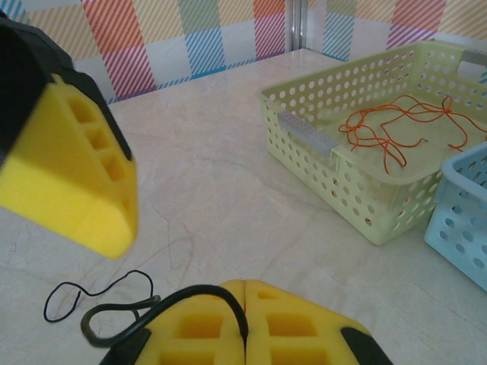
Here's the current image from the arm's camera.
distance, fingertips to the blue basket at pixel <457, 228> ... 8 inches.
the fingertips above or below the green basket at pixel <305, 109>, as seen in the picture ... Below.
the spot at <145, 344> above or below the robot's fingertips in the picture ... Below.
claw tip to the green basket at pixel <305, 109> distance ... 13 inches.
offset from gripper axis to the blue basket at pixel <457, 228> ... 6 inches right, 2 inches down.
